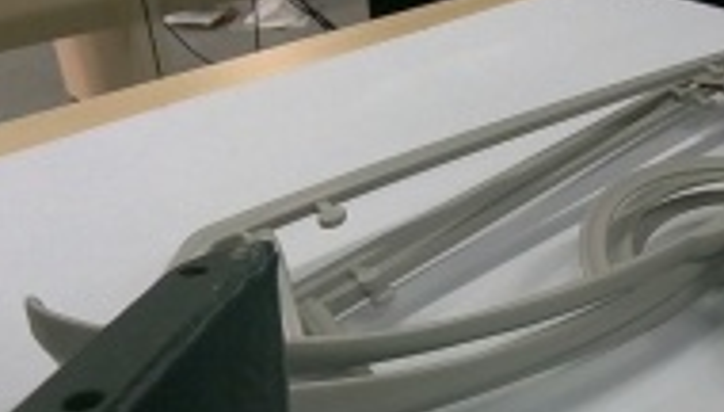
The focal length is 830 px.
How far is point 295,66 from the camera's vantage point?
599 mm

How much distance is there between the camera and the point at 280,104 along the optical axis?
0.50 metres

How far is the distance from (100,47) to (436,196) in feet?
5.44

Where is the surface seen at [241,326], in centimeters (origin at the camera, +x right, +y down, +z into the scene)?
(-1.1, 1.1, 8.1)

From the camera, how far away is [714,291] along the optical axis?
0.995 feet

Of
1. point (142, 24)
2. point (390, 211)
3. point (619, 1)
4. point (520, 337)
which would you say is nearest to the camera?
point (520, 337)

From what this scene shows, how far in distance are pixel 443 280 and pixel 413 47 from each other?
0.28 m

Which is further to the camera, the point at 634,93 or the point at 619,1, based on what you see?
the point at 619,1

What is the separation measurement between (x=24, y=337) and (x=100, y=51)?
170.2cm

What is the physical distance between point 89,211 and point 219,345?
0.34m

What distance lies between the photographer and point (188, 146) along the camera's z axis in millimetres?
455

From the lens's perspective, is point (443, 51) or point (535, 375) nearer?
point (535, 375)

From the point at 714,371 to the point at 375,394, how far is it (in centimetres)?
11.9

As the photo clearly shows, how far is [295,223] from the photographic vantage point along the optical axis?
1.233 feet

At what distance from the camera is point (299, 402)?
243 millimetres

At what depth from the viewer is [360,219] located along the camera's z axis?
1.236ft

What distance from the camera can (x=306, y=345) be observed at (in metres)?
0.24

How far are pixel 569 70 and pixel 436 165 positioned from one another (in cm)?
16.5

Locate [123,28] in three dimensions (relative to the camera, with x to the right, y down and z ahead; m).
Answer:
(-0.453, -0.347, 1.749)

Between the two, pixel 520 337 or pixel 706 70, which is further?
pixel 706 70

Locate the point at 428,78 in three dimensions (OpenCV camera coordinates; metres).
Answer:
(0.043, -0.080, 0.521)

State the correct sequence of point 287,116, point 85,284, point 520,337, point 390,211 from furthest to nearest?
point 287,116
point 390,211
point 85,284
point 520,337

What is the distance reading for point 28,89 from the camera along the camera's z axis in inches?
89.52
